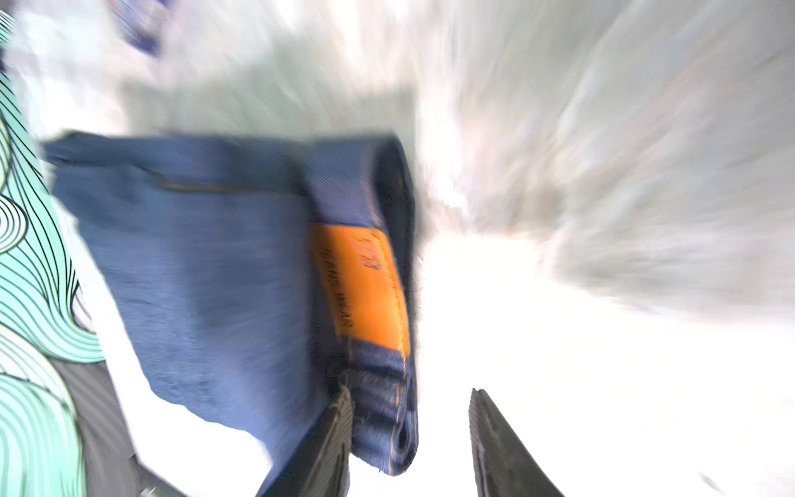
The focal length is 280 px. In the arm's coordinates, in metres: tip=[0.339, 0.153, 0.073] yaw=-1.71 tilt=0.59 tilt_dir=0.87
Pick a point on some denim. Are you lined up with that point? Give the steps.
Denim: at (194, 211)
Where the gripper would land: (461, 330)
Error right in the picture ≈ -0.070 m
Error up in the picture ≈ 0.060 m
Picture right, in the arm's axes = (cos(yaw), sin(yaw)) = (cos(-1.71), sin(-1.71)) = (-0.139, -0.990)
Picture up, in the arm's axes = (-sin(yaw), cos(yaw)) = (0.990, -0.139)
Move = error right × picture right + error up × picture up = -0.070 × (-0.139, -0.990) + 0.060 × (0.990, -0.139) = (0.069, 0.061) m
Goal = tip + move = (0.339, 0.153) + (0.069, 0.061) = (0.408, 0.214) m
Length of the move = √(0.069² + 0.061²) = 0.092 m
Lined up (within 0.02 m)? 0.092 ≥ 0.02, so no
